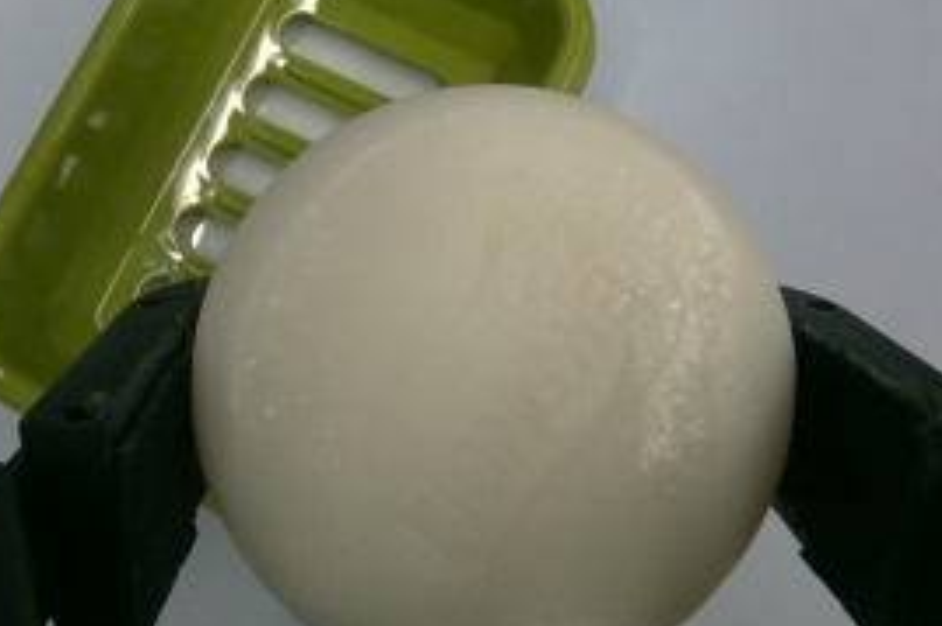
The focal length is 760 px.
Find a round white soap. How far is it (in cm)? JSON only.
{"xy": [495, 375], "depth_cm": 7.3}
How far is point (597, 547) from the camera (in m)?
0.073
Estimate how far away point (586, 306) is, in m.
0.074
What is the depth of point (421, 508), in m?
0.073
